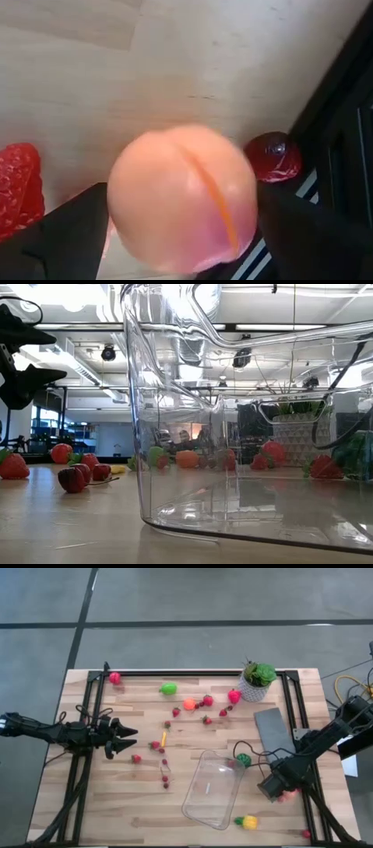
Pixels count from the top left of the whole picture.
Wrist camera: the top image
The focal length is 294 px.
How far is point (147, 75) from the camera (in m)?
0.098
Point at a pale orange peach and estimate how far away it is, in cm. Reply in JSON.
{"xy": [182, 198], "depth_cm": 9.1}
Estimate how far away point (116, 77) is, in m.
0.095
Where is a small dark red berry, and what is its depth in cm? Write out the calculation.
Pixel: (271, 157)
Endpoints: (263, 133), (286, 180)
Span in pixels = sqrt((286 - 263)**2 + (180 - 133)**2) = 52 px
Actual span ~ 2.1 cm
Depth = focal length * actual span / span in pixels = 294 * 2.1 / 52 = 11.9 cm
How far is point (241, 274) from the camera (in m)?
0.167
